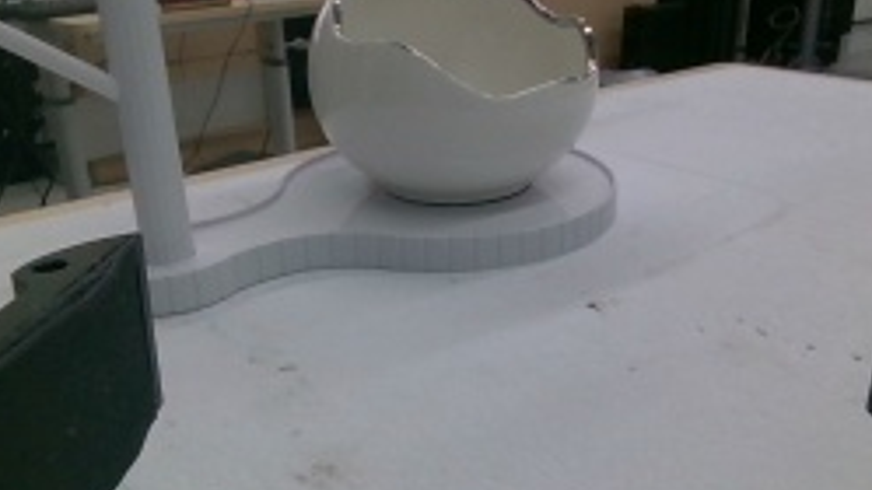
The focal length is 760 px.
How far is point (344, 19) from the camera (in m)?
0.361
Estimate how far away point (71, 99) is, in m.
1.661
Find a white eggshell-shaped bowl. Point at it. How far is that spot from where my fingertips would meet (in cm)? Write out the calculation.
Where the fingertips would meet: pixel (502, 277), depth ≈ 11.4 cm
White eggshell-shaped bowl: pixel (450, 117), depth ≈ 31.0 cm
Forward = object depth − fingertip depth = 31.0 − 11.4 = 19.6 cm
Right of the fingertips ≈ -0.5 cm
Down from the fingertips ≈ -5.2 cm
Distance = √(forward² + right² + down²) = √(19.6² + (-0.5)² + (-5.2)²) = 20.3 cm
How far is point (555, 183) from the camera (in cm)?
38.0
